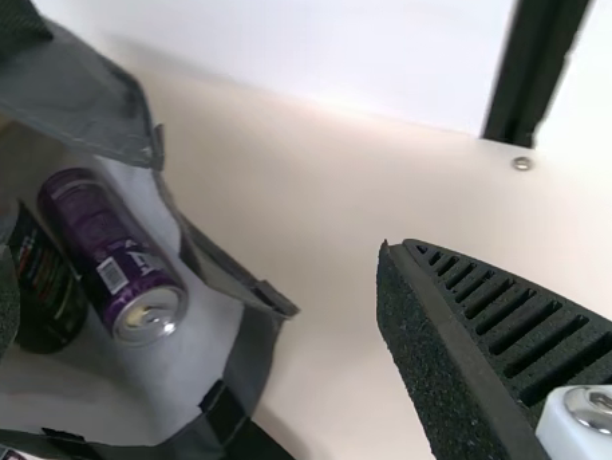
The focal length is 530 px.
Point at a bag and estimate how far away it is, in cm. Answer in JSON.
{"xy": [156, 415], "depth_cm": 33.3}
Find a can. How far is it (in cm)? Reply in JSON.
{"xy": [134, 291], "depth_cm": 33.6}
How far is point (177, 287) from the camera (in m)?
0.354
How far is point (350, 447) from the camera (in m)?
0.317
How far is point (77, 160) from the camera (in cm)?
49.6
